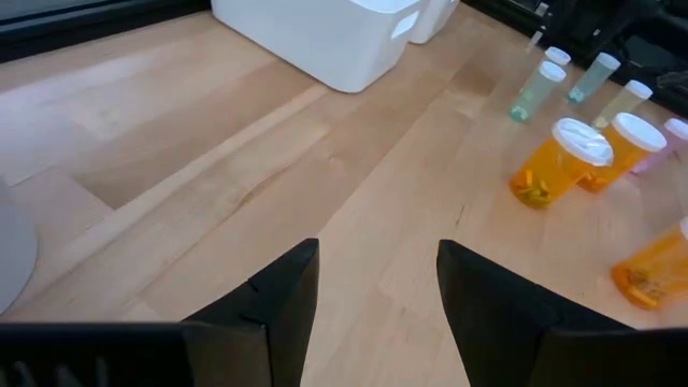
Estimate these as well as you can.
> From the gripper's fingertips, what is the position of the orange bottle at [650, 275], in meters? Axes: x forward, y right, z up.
(0.133, 0.204, -0.036)
